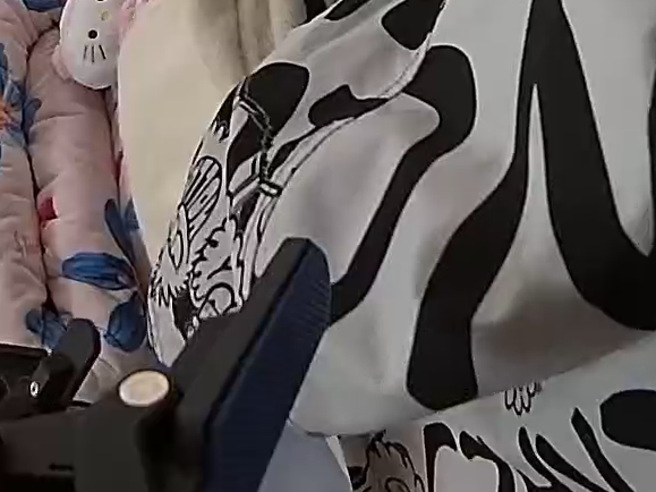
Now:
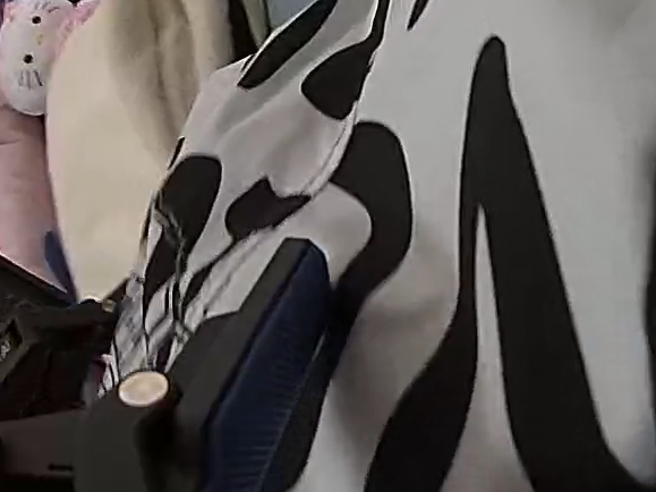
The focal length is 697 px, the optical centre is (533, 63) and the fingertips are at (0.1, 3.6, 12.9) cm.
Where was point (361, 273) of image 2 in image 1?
[428, 149]
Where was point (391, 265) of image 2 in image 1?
[455, 143]
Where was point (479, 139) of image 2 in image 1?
[536, 40]
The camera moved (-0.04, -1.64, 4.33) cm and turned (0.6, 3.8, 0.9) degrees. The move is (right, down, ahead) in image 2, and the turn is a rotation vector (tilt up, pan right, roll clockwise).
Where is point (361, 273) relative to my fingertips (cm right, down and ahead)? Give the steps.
Match in image 1: (428, 149)
Lens distortion: too large to triangulate
Depth by eye ~ 11.6 cm
Right of the camera ~ -3.0 cm
Down from the camera ~ 3.7 cm
From the fingertips = (right, down, depth) - fingertips = (-3.0, 3.7, 11.6) - (0.1, 3.6, 12.9) = (-3.1, 0.1, -1.3) cm
Between the fingers? maybe
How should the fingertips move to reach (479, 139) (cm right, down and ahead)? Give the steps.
Match in image 1: (536, 40)
Lens distortion: small
With the camera's turn undone = (536, 40) rotated by (-0.6, -3.8, -0.9) degrees = (489, 48)
Shift in y = 48 - 139 = -91 px
Pixels from centre = 48 - 63 = -15 px
Depth = (focal length * move down - pixels from centre * move ahead) / shift = (697 * (-1.64) - (-15) * 4.33) / (-91) = (-1143.08 - (-64.95)) / (-91) = -1078.13 / (-91) = 11.8 cm
Right of the camera = (x - centre x) * depth / focal length = (479 - 533) * 11.8 / 697 = -0.9 cm
Down from the camera = (y - centre y) * depth / focal length = (139 - 63) * 11.8 / 697 = 1.3 cm
From the fingertips = (right, down, depth) - fingertips = (-0.9, 1.3, 11.8) - (0.1, 3.6, 12.9) = (-1.0, -2.3, -1.1) cm
Between the fingers? no
